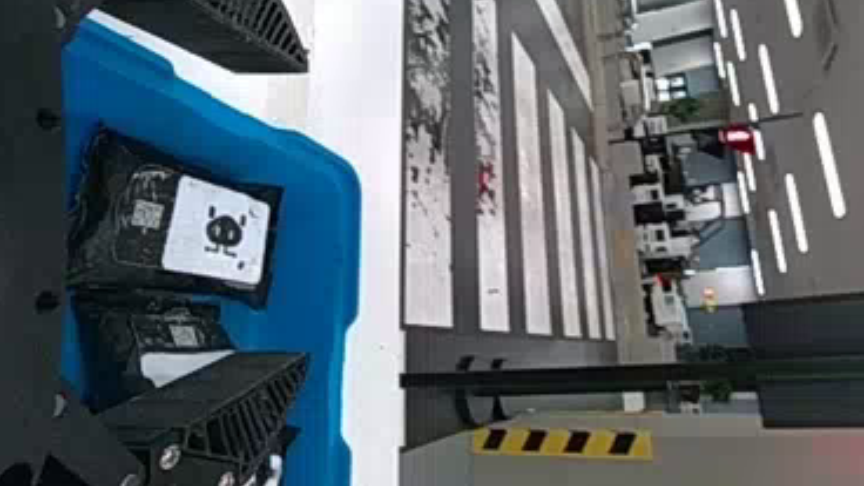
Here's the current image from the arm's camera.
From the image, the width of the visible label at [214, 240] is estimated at 0.06 m.
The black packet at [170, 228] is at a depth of 0.29 m.
